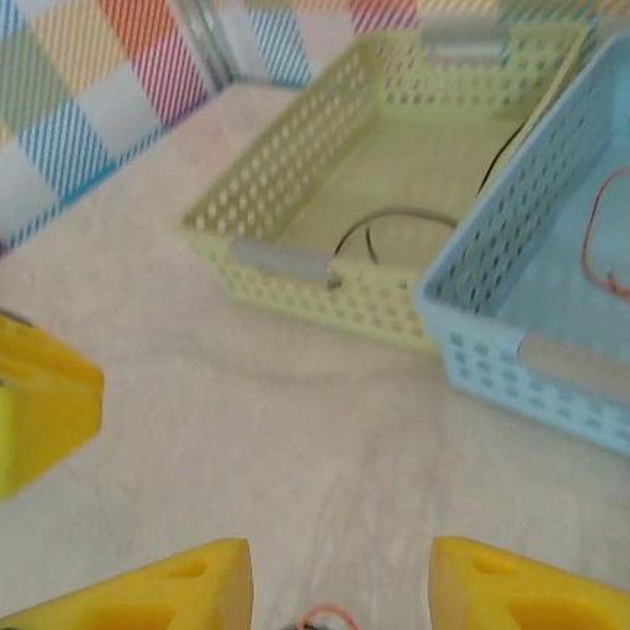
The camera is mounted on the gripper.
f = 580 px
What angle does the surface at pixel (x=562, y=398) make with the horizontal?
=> 85 degrees
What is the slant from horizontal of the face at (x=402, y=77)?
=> 85 degrees
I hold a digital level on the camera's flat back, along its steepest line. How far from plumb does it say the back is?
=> 43 degrees
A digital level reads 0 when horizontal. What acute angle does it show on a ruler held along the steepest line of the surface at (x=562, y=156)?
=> 88 degrees
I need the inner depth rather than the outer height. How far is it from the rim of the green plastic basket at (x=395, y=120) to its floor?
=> 7.9 centimeters
